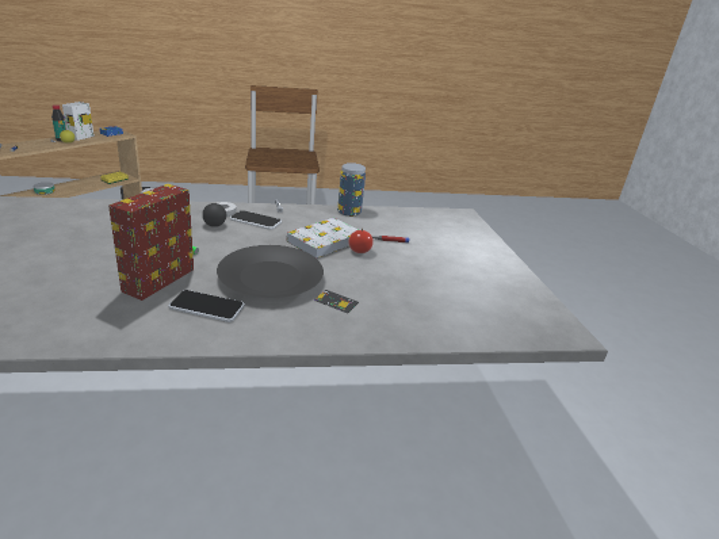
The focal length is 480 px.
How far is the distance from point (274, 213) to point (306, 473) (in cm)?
84.3

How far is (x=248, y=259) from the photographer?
1179mm

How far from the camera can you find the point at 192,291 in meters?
1.034

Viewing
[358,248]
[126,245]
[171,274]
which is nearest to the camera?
[126,245]

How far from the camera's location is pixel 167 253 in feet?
3.366

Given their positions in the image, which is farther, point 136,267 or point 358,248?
point 358,248

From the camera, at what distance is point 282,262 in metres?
1.195

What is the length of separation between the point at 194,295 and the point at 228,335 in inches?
5.88

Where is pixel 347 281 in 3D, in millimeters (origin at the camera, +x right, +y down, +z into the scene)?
(-30, 27, 1158)

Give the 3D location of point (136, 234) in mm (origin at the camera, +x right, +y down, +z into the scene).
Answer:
(-439, -68, 928)

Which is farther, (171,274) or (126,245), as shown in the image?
(171,274)

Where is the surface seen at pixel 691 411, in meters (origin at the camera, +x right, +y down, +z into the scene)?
(1.333, 0.567, 2.063)

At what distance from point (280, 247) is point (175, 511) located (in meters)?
0.859

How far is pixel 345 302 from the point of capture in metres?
1.075

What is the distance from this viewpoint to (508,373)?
7.018 feet

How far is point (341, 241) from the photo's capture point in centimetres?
128.9

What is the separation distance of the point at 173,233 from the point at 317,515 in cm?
96.1

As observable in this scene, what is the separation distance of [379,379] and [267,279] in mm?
1032

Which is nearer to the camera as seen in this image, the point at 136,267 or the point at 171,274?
the point at 136,267

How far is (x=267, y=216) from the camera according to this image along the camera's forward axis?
1.438m

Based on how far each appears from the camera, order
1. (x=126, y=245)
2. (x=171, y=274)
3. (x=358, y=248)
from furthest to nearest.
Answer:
(x=358, y=248) > (x=171, y=274) > (x=126, y=245)

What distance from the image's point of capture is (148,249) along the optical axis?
3.184 feet

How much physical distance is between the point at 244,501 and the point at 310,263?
31.77 inches
